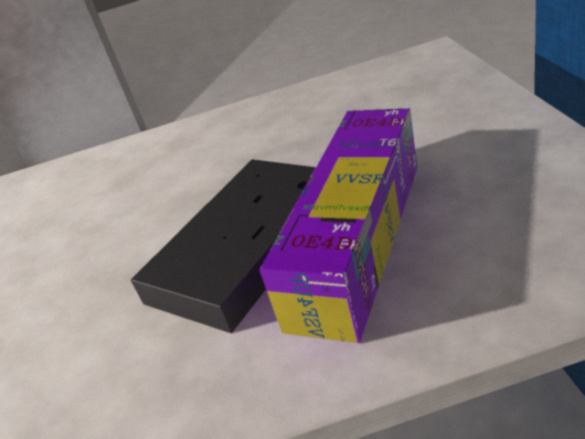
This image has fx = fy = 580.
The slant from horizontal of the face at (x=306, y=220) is 0°.
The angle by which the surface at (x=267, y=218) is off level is 0°.
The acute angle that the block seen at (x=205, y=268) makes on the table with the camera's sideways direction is 59°.
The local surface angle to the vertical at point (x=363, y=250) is 0°.
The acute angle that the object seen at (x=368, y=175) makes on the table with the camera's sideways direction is 70°.
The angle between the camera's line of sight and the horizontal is 36°.
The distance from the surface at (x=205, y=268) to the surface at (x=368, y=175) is 16 cm.
